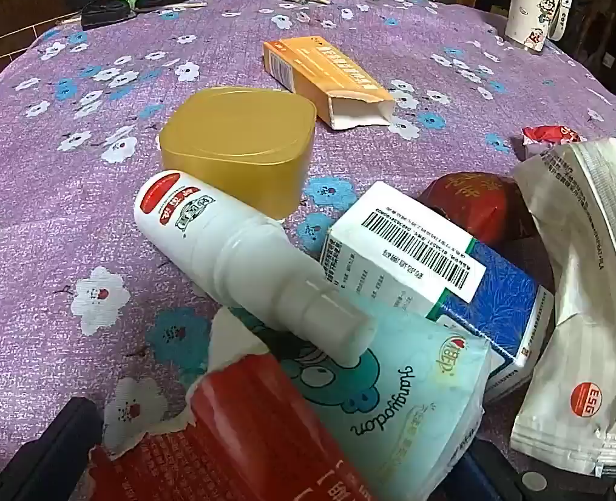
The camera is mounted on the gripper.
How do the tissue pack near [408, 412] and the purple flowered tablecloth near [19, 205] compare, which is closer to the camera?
Closer: the tissue pack
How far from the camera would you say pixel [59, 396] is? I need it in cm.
Somewhere near 9.8 cm.
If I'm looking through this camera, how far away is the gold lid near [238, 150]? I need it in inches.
The camera is 5.5 in from the gold lid near [238, 150].
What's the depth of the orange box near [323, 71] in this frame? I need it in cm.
Depth: 20.9 cm.
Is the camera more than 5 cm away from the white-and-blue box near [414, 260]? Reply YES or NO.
YES.
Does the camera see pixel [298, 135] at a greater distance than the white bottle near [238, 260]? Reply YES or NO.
YES.
